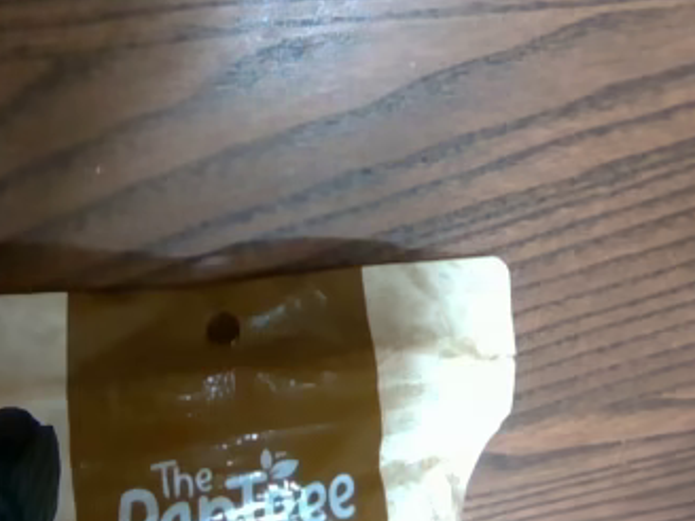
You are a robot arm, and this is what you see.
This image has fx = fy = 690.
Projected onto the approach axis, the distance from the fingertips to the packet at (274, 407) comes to 5.0 centimeters.
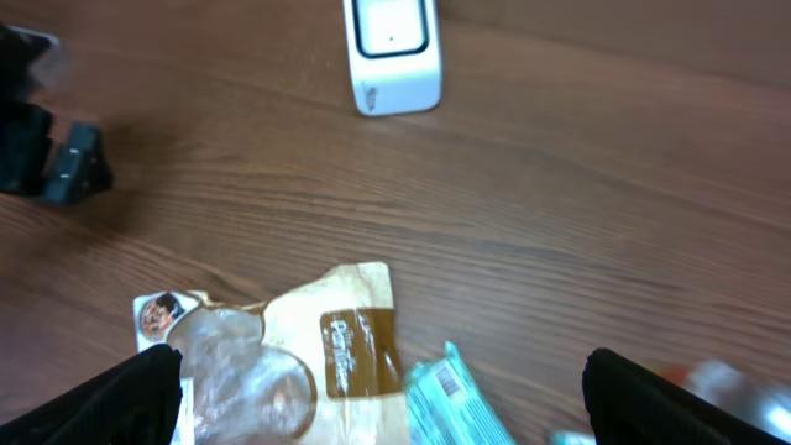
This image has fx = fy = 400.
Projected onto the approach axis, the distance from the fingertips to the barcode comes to 17.2 centimeters.
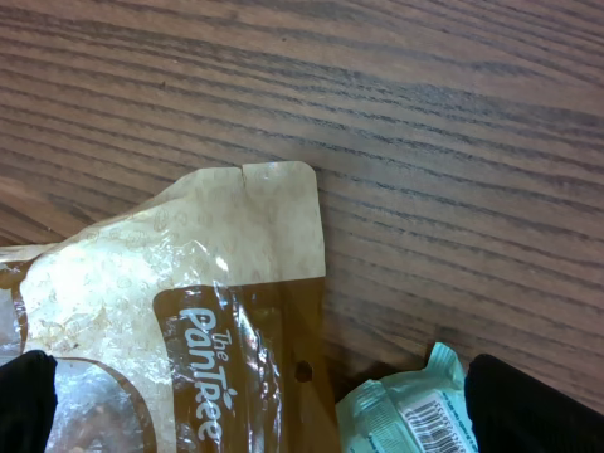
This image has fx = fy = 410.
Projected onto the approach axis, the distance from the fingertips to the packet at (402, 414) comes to 3.9 centimeters.
